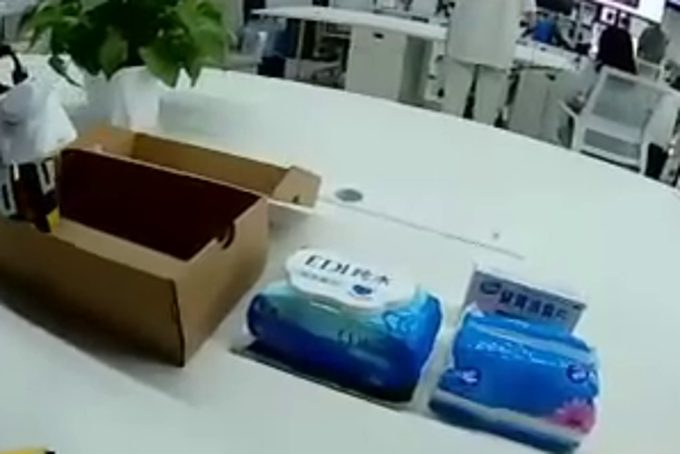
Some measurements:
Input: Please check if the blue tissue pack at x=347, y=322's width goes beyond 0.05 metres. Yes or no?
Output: yes
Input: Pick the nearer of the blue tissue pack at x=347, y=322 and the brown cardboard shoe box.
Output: Should be the blue tissue pack.
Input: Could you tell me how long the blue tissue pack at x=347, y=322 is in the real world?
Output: Around 0.142 metres, longest side.
